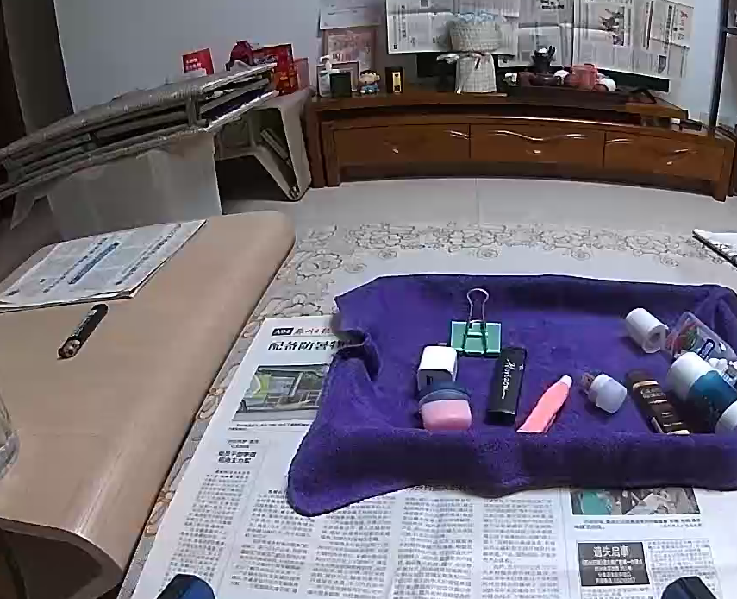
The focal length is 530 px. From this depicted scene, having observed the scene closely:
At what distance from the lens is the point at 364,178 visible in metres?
2.308

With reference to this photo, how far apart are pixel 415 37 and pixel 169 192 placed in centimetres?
123.4

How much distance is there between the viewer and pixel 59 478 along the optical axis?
307mm

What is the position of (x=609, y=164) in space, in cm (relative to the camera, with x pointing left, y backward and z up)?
(-98.9, -206.0, 62.4)

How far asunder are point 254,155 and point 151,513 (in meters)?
2.040

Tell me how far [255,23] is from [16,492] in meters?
2.559

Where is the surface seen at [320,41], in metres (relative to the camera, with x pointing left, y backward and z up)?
(0.264, -2.380, 1.273)

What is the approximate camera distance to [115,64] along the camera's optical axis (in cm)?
249.8

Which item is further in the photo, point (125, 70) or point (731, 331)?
point (125, 70)

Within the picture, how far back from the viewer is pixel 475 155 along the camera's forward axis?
2154 millimetres

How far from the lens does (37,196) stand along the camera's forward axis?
1462mm

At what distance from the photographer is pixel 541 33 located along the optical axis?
1990 mm

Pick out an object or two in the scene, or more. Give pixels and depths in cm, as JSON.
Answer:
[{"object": "white roll", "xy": [645, 328], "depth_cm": 40.4}, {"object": "pink-and-white eraser", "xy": [444, 395], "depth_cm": 36.2}, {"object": "green binder clip", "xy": [477, 335], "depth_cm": 43.2}, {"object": "small white cap", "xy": [607, 391], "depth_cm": 34.9}, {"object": "teal-and-white bottle", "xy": [709, 391], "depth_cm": 31.8}, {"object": "TV cabinet", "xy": [521, 143], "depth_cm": 209.7}]

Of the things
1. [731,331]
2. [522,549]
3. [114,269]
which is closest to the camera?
[522,549]

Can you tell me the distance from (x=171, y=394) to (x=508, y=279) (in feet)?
1.012

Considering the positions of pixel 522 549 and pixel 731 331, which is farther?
pixel 731 331

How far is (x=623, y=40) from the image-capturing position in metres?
1.901

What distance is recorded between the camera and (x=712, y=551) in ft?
0.796
